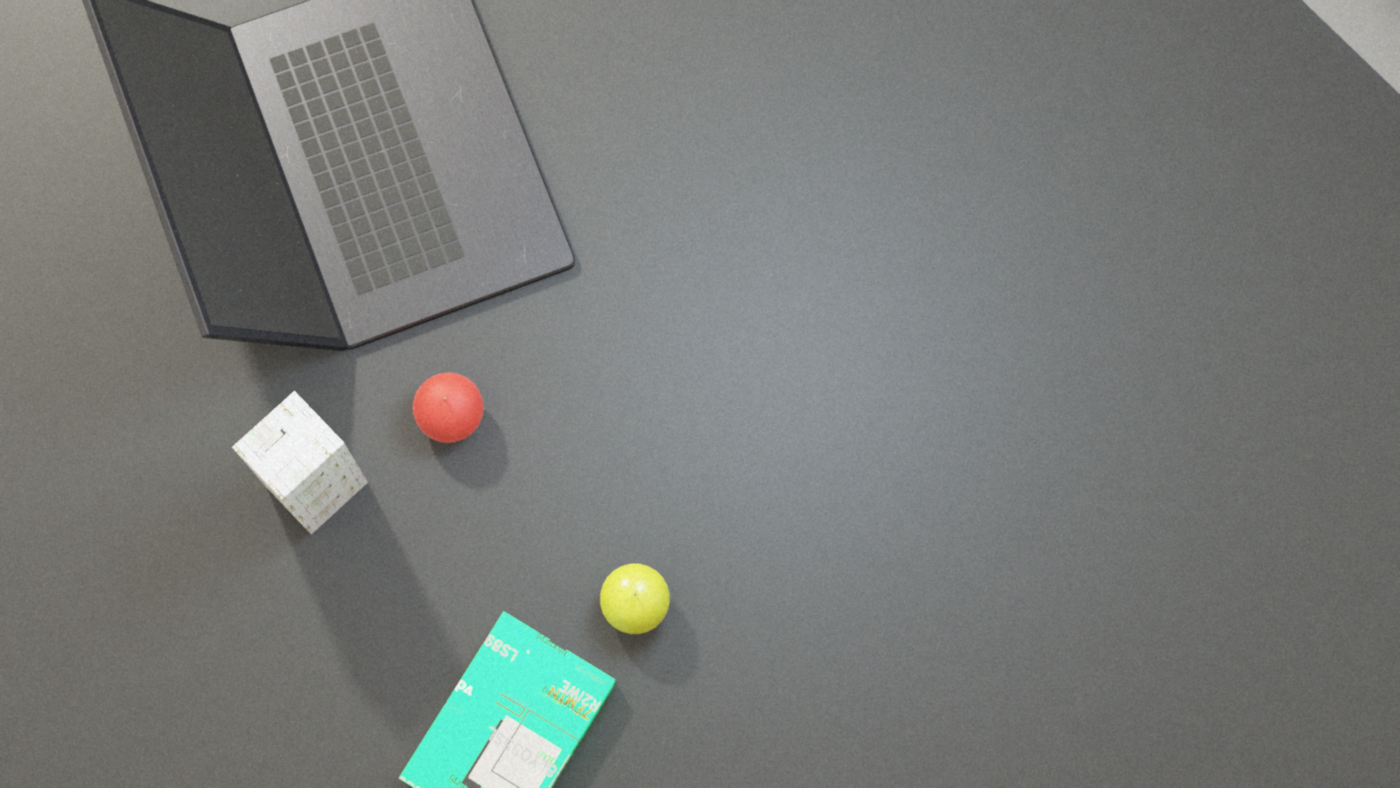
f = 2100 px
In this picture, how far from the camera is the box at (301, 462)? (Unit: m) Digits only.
1.84
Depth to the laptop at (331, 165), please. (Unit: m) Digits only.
2.08
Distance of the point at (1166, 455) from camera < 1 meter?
No
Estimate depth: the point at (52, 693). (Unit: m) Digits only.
1.96
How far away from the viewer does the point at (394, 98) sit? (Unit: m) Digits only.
2.10
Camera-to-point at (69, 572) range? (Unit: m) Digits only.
1.99
